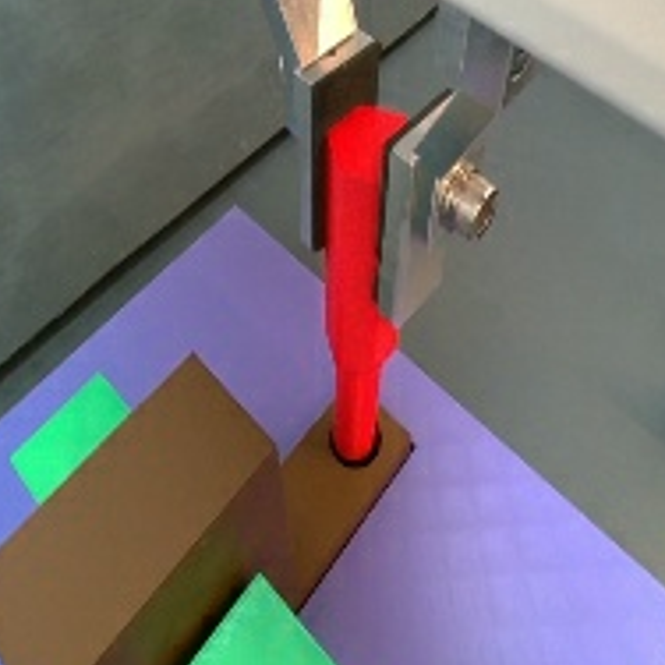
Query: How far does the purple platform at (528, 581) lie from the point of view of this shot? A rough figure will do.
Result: Around 19 cm.
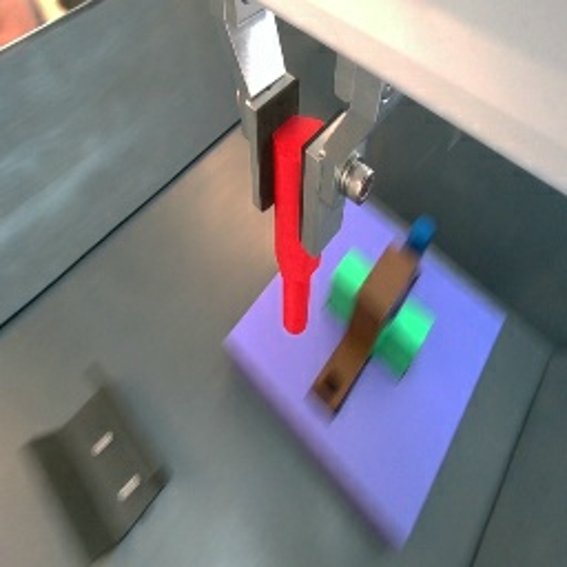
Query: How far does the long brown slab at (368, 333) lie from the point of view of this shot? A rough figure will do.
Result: Around 35 cm.
